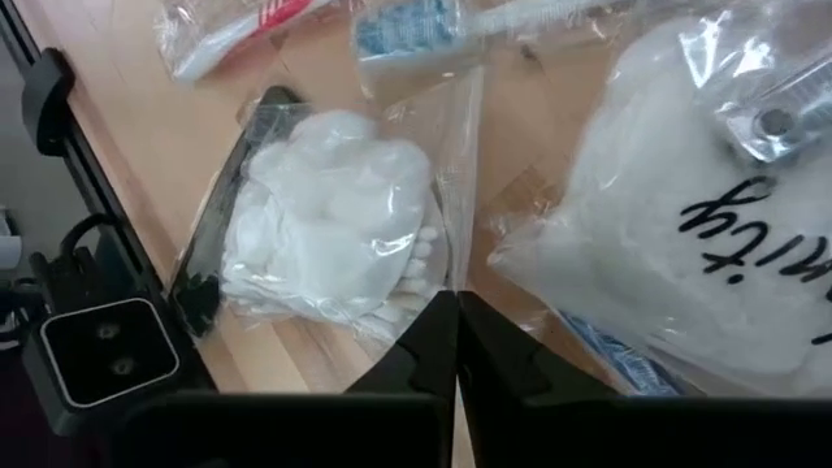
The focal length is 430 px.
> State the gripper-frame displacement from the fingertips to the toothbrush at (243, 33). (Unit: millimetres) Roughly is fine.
left by 78 mm, then up by 72 mm, then forward by 86 mm
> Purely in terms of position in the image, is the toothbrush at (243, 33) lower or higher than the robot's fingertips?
higher
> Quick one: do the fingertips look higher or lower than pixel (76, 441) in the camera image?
higher
